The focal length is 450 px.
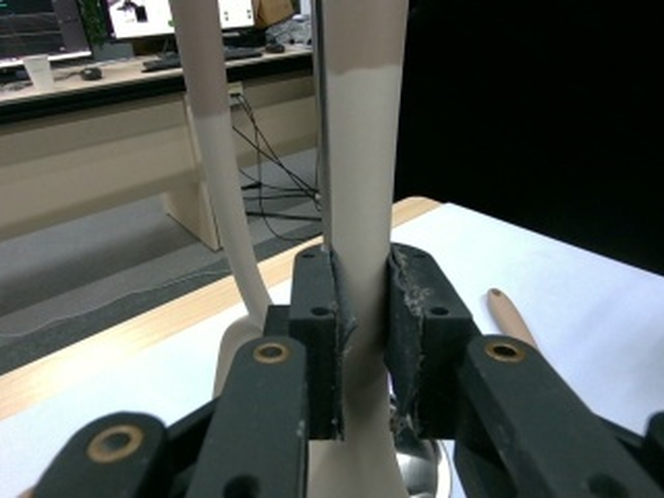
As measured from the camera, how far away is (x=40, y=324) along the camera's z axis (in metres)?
1.566

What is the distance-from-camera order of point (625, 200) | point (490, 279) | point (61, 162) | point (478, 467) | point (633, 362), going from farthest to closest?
1. point (61, 162)
2. point (625, 200)
3. point (490, 279)
4. point (633, 362)
5. point (478, 467)

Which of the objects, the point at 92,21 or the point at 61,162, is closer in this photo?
the point at 61,162

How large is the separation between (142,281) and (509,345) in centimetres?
187.1

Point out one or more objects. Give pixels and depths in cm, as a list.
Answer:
- clamped pale utensil handle (362,208): 9.3 cm

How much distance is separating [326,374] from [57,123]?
5.322 ft

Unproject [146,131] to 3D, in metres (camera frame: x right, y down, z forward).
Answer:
(-0.651, -0.411, 1.564)

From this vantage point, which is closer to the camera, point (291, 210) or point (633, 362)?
point (633, 362)

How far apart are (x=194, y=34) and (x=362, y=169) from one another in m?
0.093

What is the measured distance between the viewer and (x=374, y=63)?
0.267 feet

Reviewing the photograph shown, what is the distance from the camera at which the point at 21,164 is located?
1374 millimetres

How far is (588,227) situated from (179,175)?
136.9cm

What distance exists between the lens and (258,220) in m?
2.150

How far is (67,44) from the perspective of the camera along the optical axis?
162.7 centimetres

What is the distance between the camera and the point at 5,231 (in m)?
1.417

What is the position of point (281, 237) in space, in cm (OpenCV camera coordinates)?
(-22.5, -5.0, 199.6)

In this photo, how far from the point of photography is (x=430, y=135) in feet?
4.725

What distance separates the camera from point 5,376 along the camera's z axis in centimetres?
45.7
